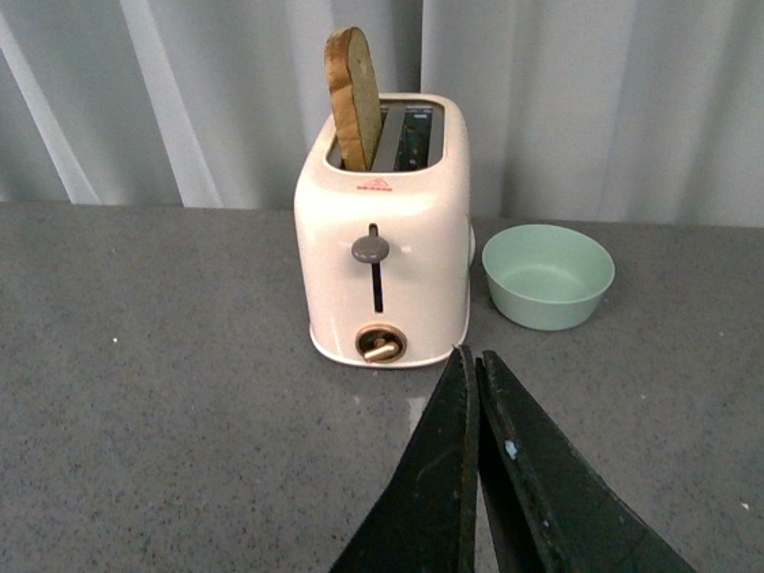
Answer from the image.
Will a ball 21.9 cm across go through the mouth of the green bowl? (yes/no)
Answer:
no
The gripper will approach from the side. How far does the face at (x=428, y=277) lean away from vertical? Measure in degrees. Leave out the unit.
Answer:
1
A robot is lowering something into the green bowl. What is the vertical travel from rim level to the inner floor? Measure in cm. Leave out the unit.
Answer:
4.5
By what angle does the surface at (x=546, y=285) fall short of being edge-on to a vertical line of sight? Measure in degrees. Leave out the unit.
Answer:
83
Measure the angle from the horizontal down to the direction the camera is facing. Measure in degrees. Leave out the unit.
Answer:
36
